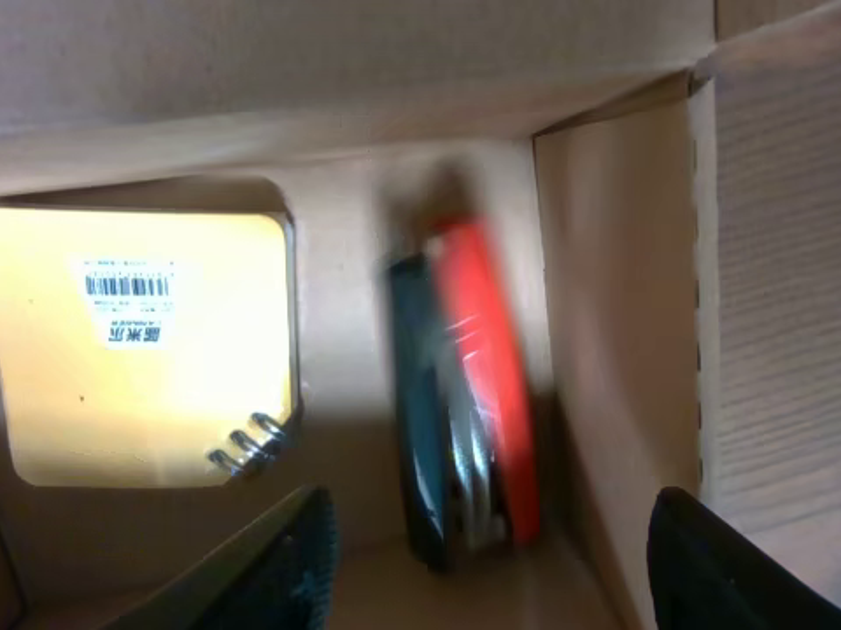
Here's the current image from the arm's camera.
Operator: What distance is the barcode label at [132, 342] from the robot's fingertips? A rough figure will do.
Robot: 11 cm from the fingertips.
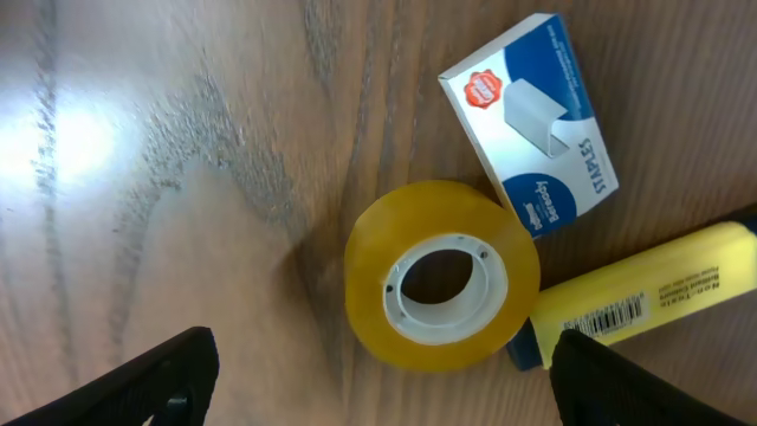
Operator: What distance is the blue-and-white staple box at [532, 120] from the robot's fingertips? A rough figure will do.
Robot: 7 cm from the fingertips.
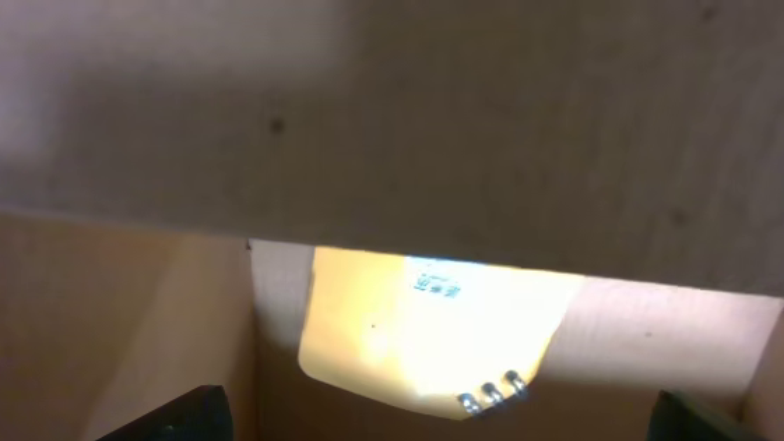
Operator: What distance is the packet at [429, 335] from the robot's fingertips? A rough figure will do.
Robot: 5 cm from the fingertips.
